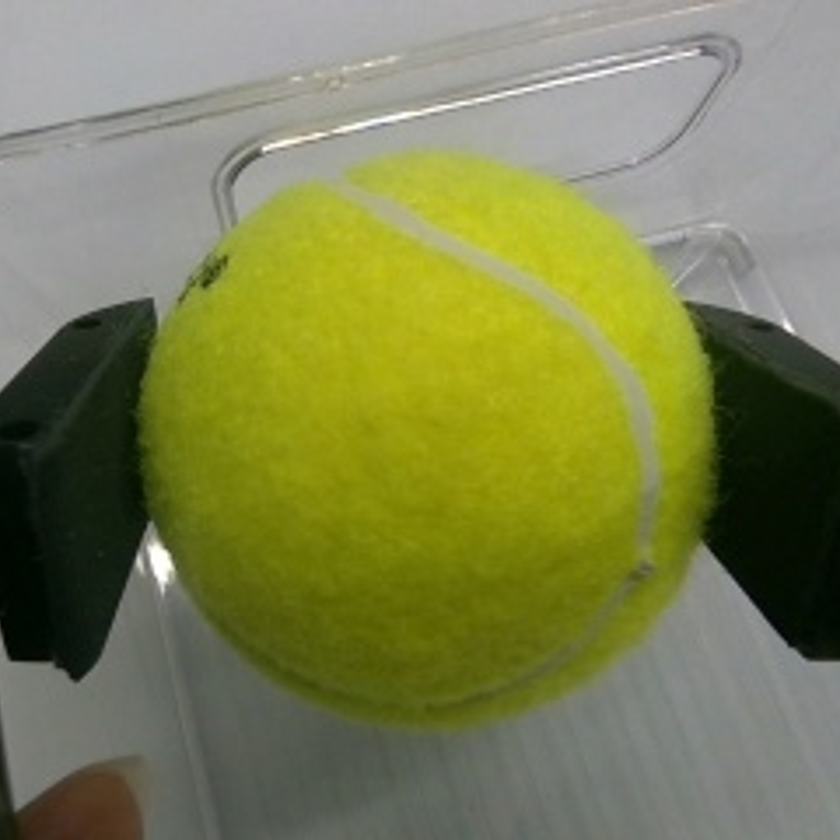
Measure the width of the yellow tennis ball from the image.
66 mm

